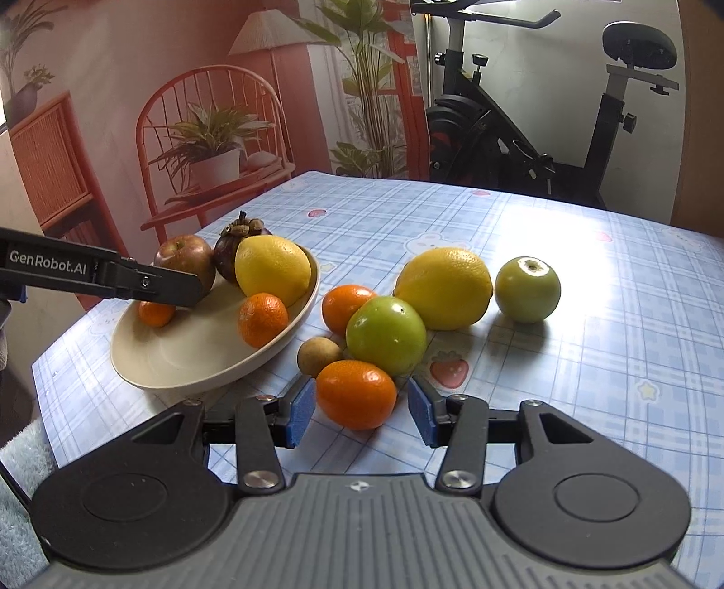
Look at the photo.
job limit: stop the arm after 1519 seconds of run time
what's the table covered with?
it's covered with a light blue and white checked cloth that has little printed pictures on it.

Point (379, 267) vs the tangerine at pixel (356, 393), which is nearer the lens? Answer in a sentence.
The tangerine at pixel (356, 393) is closest.

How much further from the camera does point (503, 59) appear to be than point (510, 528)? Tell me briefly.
by 89.9 cm

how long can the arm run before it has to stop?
it has to stop after 1519 seconds of run time.

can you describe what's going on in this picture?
a dark gripper is reaching toward some fruit on a table, with an orange one sitting between its fingertips. more fruit is in a cream-coloured plate on the left and spread out nearby. behind the table there's an exercise bike and a backdrop showing a red chair and plants.

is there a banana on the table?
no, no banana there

